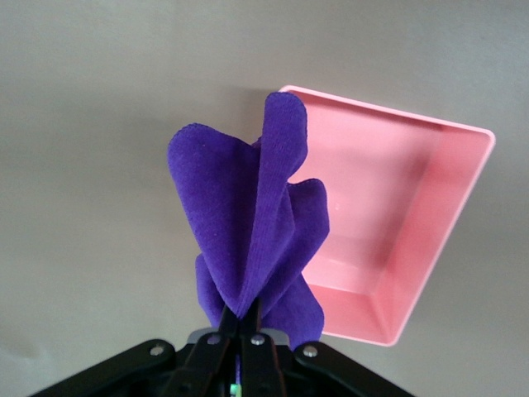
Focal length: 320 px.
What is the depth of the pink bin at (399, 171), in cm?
44.6
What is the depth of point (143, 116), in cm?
45.0
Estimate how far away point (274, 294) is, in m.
0.17
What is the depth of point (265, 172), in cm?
16.2
